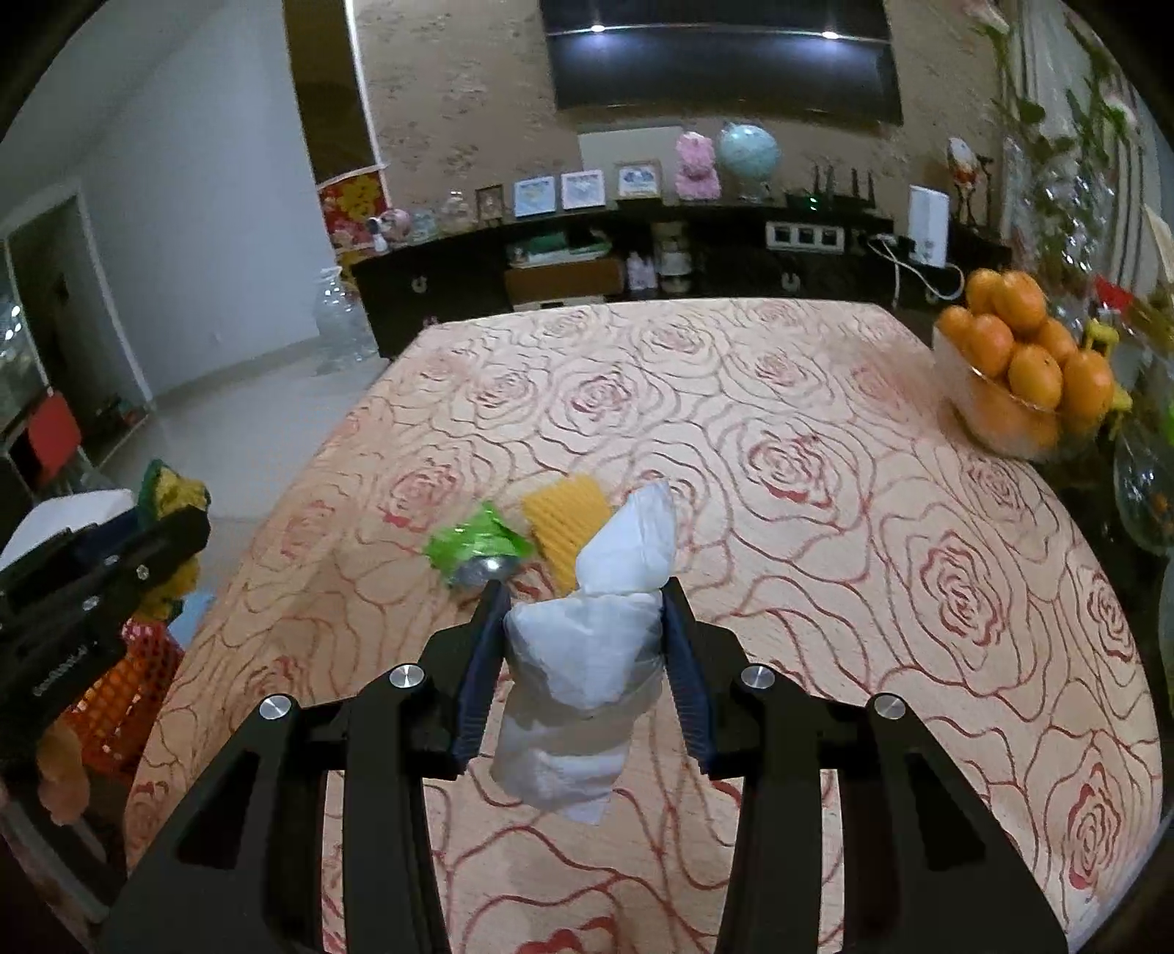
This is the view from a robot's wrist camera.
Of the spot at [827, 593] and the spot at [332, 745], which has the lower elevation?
the spot at [827, 593]

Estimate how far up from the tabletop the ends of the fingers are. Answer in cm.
8.1 cm

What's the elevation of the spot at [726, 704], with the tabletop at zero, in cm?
11.4 cm

